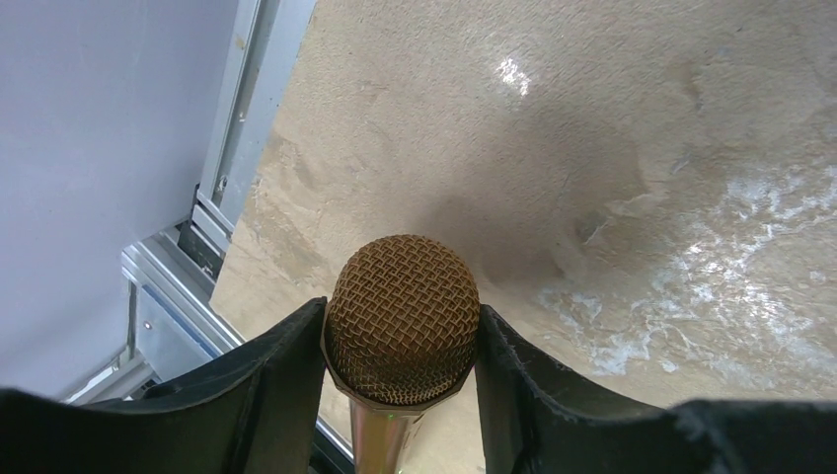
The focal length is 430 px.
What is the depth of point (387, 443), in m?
0.143
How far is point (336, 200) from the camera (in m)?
0.180
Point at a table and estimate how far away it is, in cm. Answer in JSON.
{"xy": [613, 118], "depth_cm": 10.6}
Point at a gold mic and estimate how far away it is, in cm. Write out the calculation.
Position in the image: (403, 337)
Opposite edges: (322, 349), (473, 361)
Apparent span = √((473 − 322)² + (361 − 349)²) = 151 px
True span ≈ 4.6 cm
Depth = focal length × true span ÷ apparent span = 430 × 4.6 ÷ 151 = 13.1 cm
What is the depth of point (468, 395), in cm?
20.5
